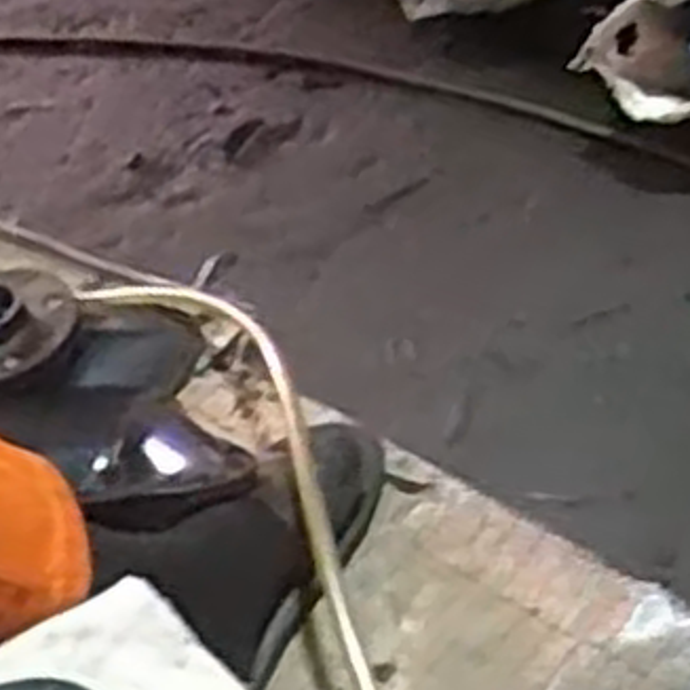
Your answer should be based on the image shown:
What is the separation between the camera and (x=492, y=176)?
112.5 cm

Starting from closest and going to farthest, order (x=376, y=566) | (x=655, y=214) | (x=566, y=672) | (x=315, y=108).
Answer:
1. (x=566, y=672)
2. (x=376, y=566)
3. (x=655, y=214)
4. (x=315, y=108)

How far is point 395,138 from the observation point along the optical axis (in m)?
1.190

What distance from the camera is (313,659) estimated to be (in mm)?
815

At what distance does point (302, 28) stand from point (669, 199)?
1.287 feet

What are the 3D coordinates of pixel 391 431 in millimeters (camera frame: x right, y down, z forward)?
(30, 55, 946)

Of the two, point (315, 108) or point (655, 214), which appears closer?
point (655, 214)

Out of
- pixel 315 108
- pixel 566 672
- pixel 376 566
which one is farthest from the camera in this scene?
pixel 315 108

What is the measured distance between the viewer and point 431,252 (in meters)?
1.075

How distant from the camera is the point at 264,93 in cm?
124.3

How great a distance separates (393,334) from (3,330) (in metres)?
0.247

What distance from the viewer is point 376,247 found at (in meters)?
1.080

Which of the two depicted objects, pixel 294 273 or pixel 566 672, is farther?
pixel 294 273

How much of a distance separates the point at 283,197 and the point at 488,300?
0.206 m

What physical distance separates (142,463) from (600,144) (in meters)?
0.443

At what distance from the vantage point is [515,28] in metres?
1.192

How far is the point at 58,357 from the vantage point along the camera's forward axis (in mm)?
982

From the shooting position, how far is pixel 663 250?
100.7cm

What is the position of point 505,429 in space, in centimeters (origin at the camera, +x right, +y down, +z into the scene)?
(10.0, 5.3, 92.6)

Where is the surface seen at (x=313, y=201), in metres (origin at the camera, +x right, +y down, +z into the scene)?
(-0.023, -0.107, 1.117)

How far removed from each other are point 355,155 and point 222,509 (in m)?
0.450

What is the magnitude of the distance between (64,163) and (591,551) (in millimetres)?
601
